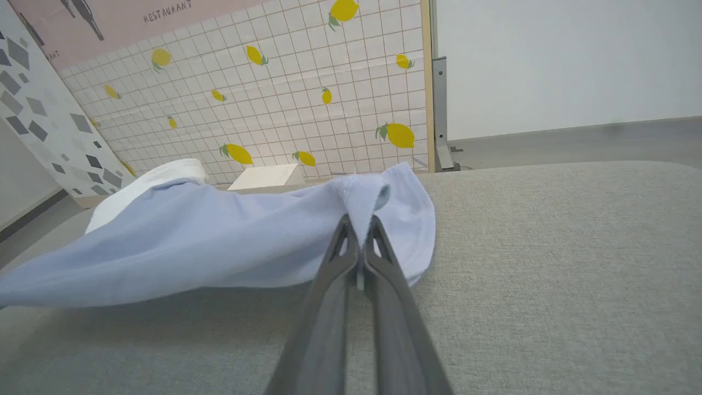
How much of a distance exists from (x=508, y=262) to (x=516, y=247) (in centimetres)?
2.0

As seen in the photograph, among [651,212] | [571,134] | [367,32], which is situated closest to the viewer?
[651,212]

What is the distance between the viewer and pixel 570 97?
859 millimetres

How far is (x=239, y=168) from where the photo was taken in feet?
3.445

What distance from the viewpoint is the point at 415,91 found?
764mm

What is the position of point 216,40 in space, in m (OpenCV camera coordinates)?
(-0.387, -0.453, 0.763)

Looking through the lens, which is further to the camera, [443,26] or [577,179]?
[443,26]

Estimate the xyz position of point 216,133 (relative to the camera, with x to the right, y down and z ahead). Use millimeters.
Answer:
(-485, -230, 967)

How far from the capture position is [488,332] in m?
0.183

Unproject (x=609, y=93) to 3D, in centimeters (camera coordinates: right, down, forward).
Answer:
(82.9, -33.4, 83.1)

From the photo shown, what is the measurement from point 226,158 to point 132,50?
43.6cm

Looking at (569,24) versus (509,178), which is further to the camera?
(569,24)

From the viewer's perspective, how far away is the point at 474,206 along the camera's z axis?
293mm

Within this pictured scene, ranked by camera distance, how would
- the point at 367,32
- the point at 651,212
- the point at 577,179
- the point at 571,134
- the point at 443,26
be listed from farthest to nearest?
the point at 571,134 → the point at 443,26 → the point at 367,32 → the point at 577,179 → the point at 651,212

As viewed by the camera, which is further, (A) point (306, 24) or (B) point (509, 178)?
(A) point (306, 24)

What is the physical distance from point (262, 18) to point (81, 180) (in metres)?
1.282

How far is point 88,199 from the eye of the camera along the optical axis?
4.476ft

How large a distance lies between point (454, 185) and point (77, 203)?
83.22 inches

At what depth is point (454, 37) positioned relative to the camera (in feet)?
2.669

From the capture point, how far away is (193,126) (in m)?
0.963

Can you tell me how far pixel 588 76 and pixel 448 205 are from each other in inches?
35.48

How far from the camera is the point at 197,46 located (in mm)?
781

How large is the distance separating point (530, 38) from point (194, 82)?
1.044 meters
